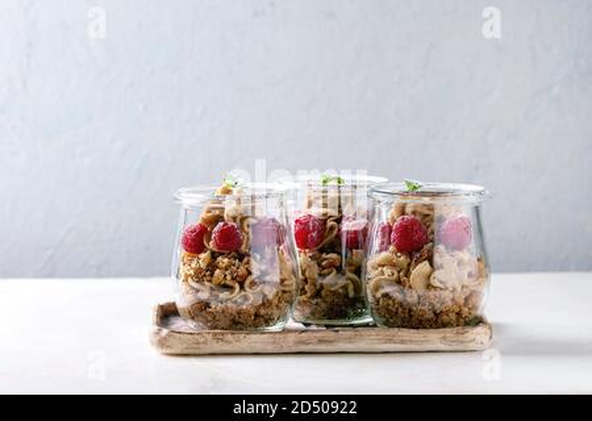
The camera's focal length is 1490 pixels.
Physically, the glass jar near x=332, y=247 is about 107 mm in length.
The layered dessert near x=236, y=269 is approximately 81 mm in width.
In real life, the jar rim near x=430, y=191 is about 84 mm long.
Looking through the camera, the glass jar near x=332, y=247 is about 1077 mm away.
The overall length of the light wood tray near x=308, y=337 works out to 235 mm.
